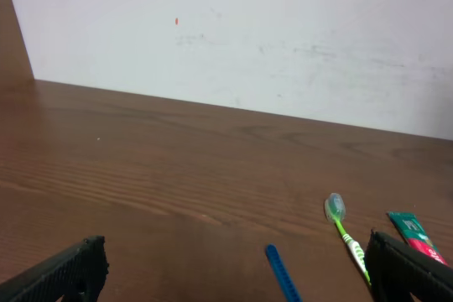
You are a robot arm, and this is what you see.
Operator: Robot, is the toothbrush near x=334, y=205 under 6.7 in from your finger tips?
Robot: No
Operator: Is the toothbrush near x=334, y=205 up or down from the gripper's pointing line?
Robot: Down
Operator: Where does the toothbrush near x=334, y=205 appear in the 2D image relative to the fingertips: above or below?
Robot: Above
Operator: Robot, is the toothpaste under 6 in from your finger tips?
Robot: No
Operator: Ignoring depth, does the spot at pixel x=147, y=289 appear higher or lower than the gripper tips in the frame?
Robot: Lower
